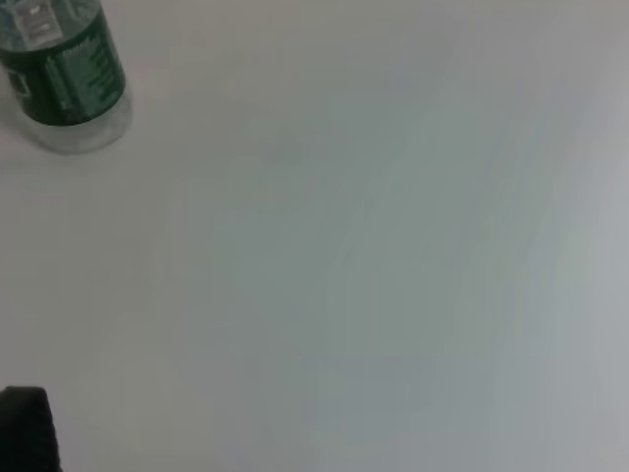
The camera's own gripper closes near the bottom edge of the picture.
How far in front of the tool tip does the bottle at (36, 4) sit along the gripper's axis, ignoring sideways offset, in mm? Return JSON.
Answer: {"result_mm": 285}
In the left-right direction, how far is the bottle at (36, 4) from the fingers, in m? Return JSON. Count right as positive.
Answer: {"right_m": -0.148}
